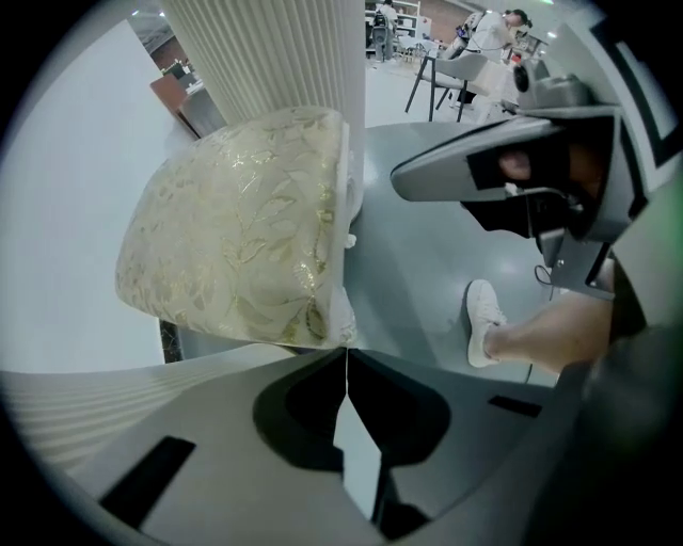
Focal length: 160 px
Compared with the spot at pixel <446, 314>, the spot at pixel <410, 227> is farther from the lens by 8 cm.
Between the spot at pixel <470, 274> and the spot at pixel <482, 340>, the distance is 23 cm.
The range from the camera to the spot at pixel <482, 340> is 41 cm.
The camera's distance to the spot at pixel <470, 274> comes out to 49 cm.
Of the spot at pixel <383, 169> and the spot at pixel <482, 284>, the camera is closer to the spot at pixel <482, 284>.
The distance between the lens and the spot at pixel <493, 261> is 49 cm.
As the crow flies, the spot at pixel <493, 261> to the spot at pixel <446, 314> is 29 cm.
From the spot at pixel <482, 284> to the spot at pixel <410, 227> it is 33 cm.
